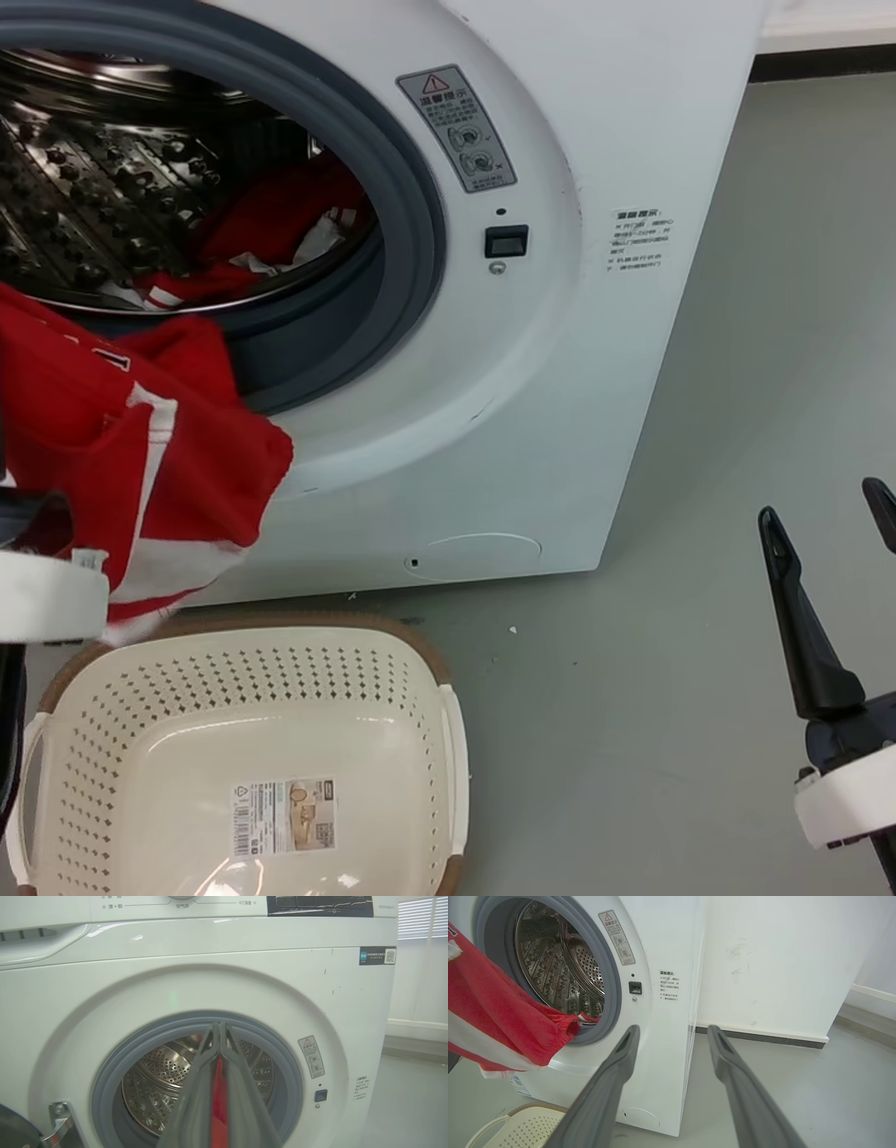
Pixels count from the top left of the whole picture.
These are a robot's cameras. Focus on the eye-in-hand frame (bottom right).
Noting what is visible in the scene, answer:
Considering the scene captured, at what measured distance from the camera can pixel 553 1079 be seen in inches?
19.46

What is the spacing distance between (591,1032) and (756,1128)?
388 millimetres

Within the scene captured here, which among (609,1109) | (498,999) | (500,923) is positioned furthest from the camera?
(500,923)

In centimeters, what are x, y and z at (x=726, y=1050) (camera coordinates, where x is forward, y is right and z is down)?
(8.8, 2.8, 1.6)

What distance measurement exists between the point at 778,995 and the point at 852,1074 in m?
0.503

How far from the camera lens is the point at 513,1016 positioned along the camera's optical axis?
25.0cm

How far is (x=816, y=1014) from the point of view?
32.22 inches

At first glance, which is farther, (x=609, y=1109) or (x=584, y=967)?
(x=584, y=967)

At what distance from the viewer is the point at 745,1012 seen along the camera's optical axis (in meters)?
0.897

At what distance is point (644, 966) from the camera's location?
0.283 metres

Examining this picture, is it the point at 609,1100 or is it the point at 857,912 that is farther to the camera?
the point at 857,912

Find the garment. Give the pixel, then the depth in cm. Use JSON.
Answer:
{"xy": [494, 1015], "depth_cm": 22.9}

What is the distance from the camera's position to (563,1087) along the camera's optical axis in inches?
19.81

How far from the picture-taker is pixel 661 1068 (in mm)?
370

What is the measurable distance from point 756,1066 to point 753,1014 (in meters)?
0.261

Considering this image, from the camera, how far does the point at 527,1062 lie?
0.291 m

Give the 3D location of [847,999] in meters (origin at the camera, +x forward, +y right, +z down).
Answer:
(1.199, 1.303, -0.147)

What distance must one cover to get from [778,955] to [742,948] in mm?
160
